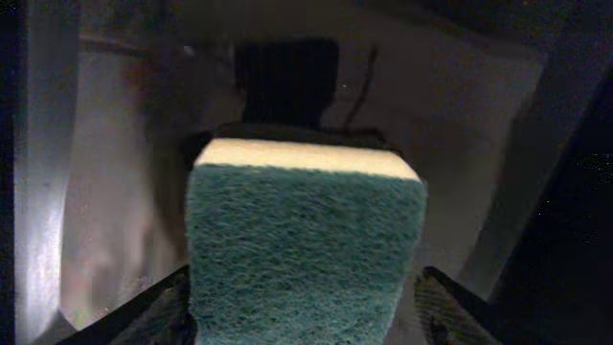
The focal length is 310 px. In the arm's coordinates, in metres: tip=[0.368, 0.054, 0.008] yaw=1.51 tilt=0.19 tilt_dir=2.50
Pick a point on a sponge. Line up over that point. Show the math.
Sponge: at (306, 220)
Spot straight below the gripper: (305, 283)
Error right in the picture ~ -0.001 m
Error up in the picture ~ 0.027 m
Picture right, in the arm's axes = (cos(yaw), sin(yaw)) = (cos(1.51), sin(1.51)) = (0.061, 0.998)
Picture up, in the arm's axes = (-sin(yaw), cos(yaw)) = (-0.998, 0.061)
Move = error right * picture right + error up * picture up = -0.001 * (0.061, 0.998) + 0.027 * (-0.998, 0.061) = (-0.027, 0.001) m
New position = tip + move = (0.368, 0.054) + (-0.027, 0.001) = (0.341, 0.055) m
Length of the move = sqrt((-0.027)**2 + 0.001**2) = 0.027 m
Already lined up (within 0.02 m)? 0.027 >= 0.02, so no
